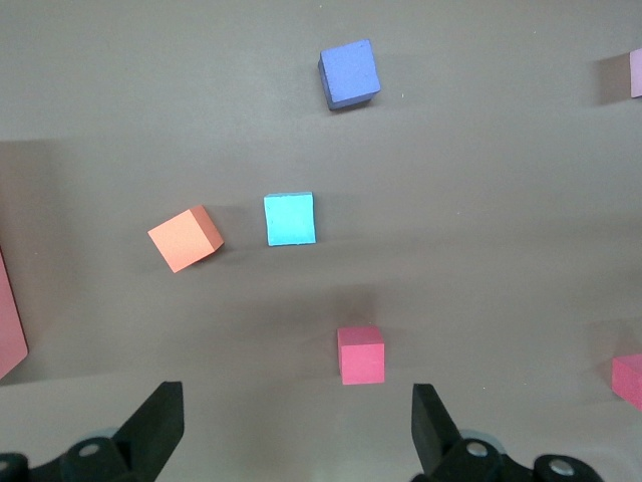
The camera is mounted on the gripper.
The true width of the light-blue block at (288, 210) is 2.3 inches.
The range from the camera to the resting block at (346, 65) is 17.5 inches.
